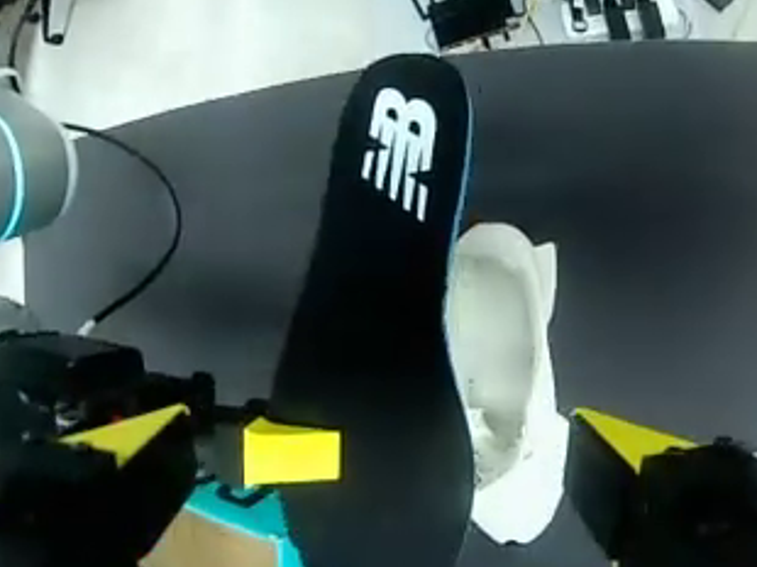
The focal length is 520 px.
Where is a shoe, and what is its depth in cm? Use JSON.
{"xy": [504, 274], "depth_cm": 37.1}
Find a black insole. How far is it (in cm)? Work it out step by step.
Position in the image: (365, 370)
Opposite edges: (286, 336), (445, 335)
Span in pixels = √((445 − 286)² + (336 − 335)²) = 159 px
Physical span ≈ 6.5 cm
Distance from the camera = focal length × physical span / span in pixels = 520 × 6.5 / 159 = 21.3 cm
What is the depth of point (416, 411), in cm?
19.7
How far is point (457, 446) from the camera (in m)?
0.192
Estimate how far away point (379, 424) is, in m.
0.200
